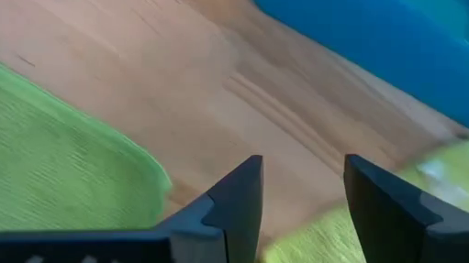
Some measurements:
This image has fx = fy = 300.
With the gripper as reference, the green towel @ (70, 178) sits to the left.
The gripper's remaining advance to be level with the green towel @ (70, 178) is 15 mm.
